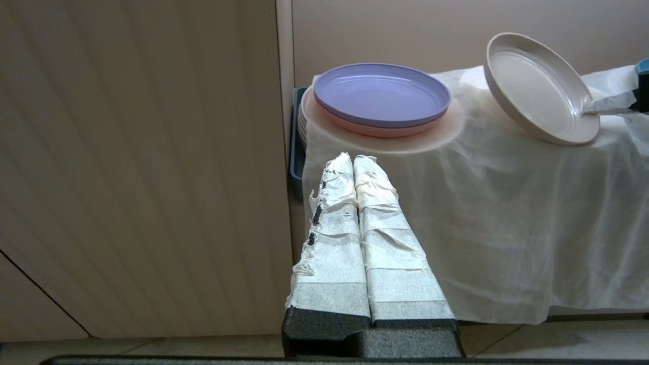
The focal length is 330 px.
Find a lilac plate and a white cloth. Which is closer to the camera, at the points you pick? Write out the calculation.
Lilac plate: pixel (382, 95), depth ≈ 52.3 cm
White cloth: pixel (524, 207), depth ≈ 45.6 cm
Depths: 45.6 < 52.3
Answer: white cloth
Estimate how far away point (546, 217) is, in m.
0.46
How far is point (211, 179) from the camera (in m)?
0.39
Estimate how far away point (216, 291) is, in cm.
55.7
